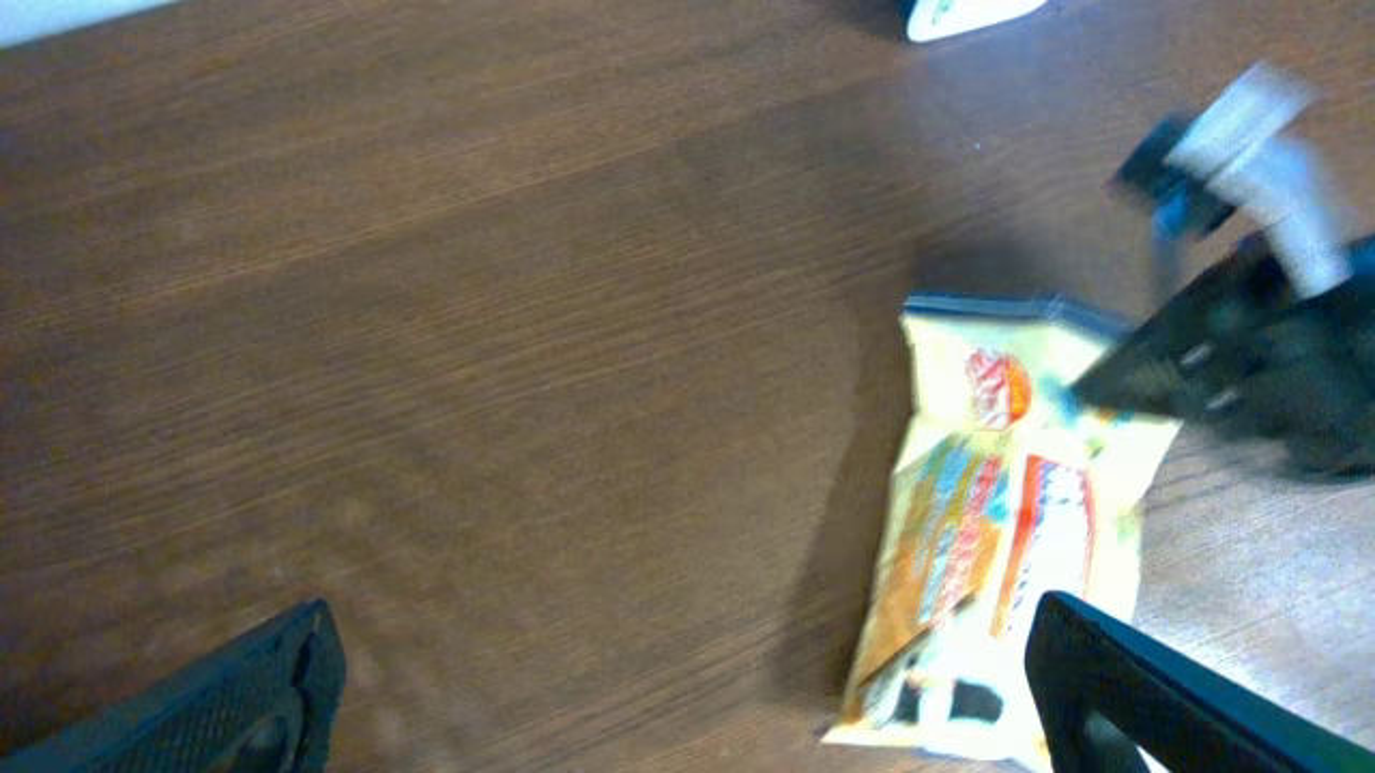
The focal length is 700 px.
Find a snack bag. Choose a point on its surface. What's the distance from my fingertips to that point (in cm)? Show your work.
Where the fingertips would meet: at (684, 635), depth: about 9.5 cm
Snack bag: at (1023, 471), depth: about 32.8 cm
Ahead = object depth - fingertip depth = 32.8 - 9.5 = 23.3 cm
Right of the fingertips: about 15.8 cm
Down from the fingertips: about 0.5 cm
Distance = sqrt(ahead^2 + right^2 + down^2) = sqrt(23.3^2 + 15.8^2 + 0.5^2) = 28.2 cm
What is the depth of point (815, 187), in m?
0.37
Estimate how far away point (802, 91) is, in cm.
37.1
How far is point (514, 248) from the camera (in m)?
0.35
